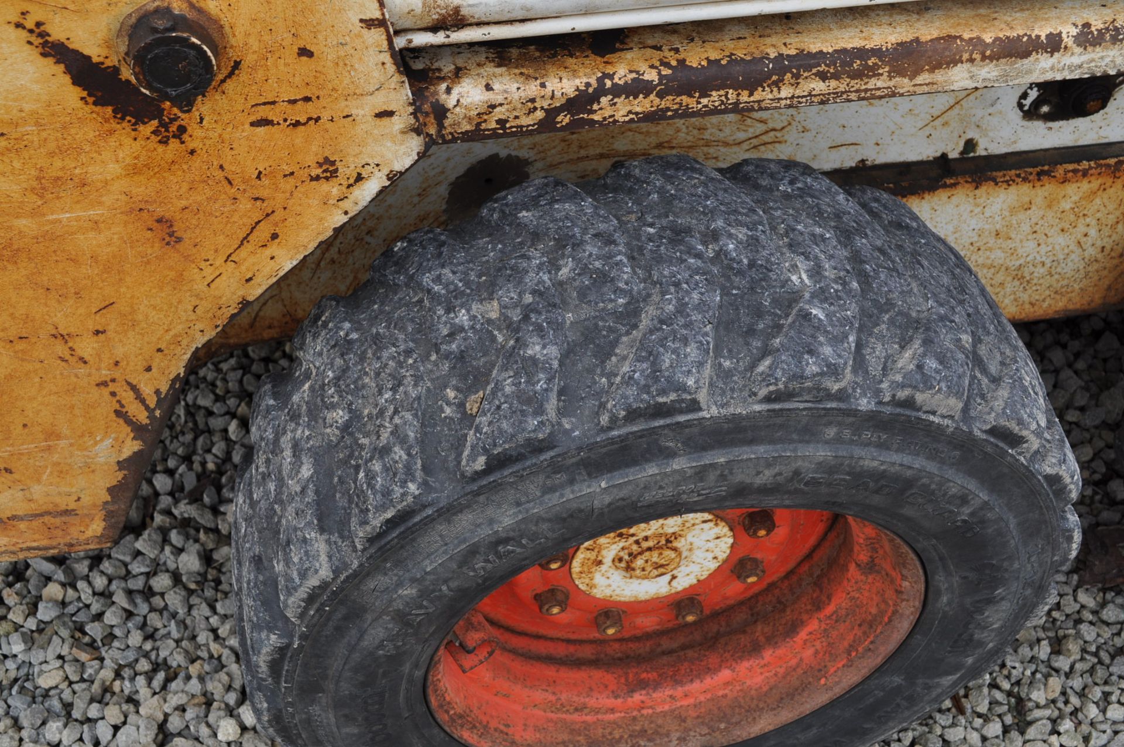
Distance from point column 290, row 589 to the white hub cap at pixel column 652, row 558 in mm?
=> 341
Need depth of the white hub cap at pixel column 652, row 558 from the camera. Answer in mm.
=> 1378
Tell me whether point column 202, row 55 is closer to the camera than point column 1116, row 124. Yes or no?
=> Yes
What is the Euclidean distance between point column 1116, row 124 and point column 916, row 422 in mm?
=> 416
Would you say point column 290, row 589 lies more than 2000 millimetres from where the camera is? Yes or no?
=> No
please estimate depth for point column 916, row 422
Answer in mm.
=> 1176
